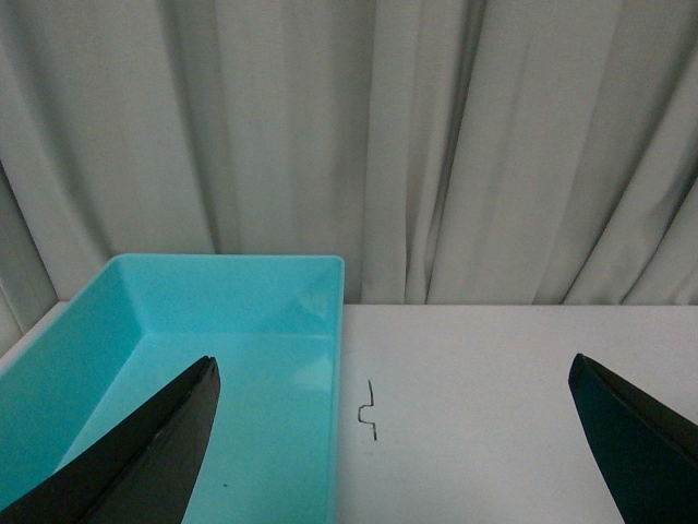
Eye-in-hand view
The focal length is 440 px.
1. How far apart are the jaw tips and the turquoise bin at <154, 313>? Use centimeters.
approx. 44.6 centimeters
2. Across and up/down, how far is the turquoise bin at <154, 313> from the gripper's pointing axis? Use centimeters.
22.6 centimeters left, then 21.7 centimeters down
